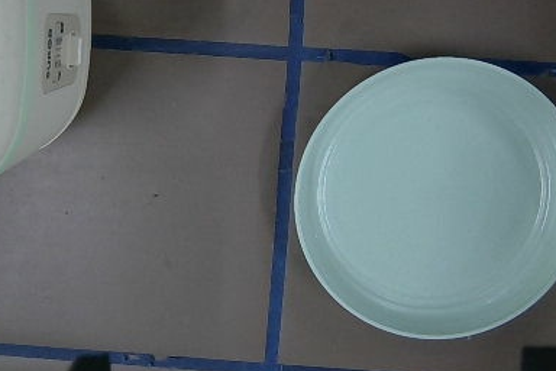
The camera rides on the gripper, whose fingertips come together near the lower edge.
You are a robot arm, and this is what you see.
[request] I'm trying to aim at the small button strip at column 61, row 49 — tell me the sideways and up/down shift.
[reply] 12.8 centimetres left and 7.8 centimetres up.
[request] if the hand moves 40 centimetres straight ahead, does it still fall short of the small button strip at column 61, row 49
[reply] Nope.
